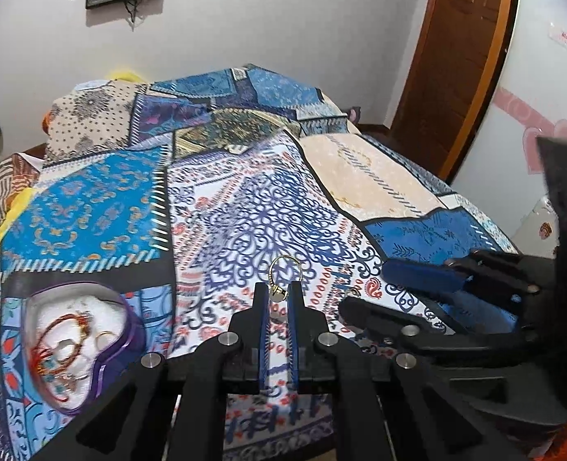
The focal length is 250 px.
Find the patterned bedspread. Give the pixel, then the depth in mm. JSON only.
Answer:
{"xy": [237, 208], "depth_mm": 208}

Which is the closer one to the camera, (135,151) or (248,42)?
(135,151)

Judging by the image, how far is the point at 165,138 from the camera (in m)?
0.389

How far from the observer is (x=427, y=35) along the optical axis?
4.269ft

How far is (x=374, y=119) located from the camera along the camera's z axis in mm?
2022

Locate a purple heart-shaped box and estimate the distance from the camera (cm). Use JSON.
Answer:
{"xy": [131, 331], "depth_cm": 13.2}

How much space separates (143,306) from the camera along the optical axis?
17.0cm

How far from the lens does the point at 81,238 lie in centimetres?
19.6

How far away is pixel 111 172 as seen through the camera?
28.4cm

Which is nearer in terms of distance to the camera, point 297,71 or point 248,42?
point 248,42

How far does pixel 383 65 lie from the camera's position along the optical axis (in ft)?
5.237

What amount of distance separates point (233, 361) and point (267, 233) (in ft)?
0.380

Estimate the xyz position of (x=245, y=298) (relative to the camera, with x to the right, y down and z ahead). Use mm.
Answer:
(-23, 41, 148)

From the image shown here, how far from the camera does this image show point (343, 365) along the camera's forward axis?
6.7cm

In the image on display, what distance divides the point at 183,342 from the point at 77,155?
0.497 meters

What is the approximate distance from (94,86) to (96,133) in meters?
0.201

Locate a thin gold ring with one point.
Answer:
(284, 270)

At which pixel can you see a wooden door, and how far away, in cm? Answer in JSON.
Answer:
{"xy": [455, 57], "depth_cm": 116.8}

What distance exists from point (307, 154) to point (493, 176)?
1102 mm

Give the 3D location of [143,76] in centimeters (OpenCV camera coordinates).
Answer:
(-75.8, -83.5, 102.0)

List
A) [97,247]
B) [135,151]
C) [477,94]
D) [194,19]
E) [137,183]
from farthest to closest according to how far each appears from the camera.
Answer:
[194,19] → [477,94] → [135,151] → [137,183] → [97,247]
